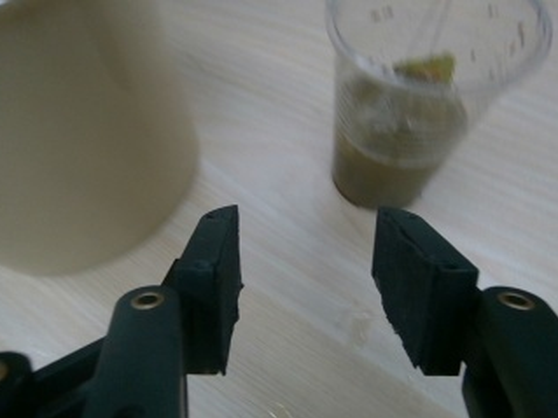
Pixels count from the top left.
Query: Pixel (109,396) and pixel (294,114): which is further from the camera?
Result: pixel (294,114)
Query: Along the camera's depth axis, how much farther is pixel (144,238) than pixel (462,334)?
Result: 11.0 cm
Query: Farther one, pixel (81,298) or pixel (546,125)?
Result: pixel (546,125)
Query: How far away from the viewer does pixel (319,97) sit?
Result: 22.3 cm
